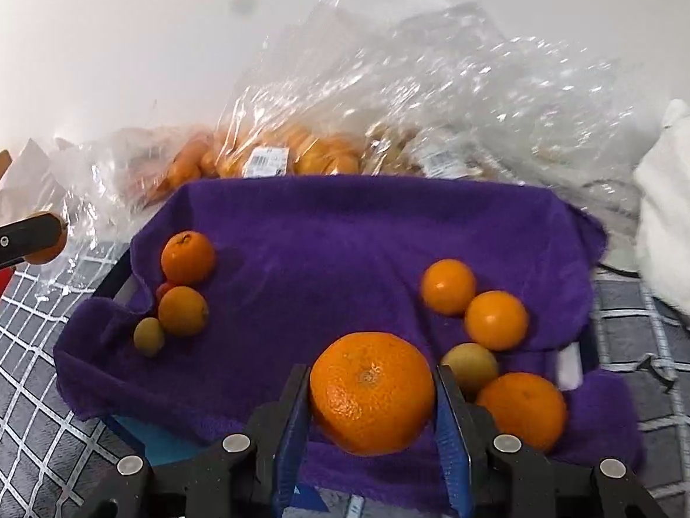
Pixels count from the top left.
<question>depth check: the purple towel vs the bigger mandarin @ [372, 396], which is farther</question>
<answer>the purple towel</answer>
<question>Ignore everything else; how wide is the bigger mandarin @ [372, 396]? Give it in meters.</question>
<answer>roughly 0.037 m</answer>
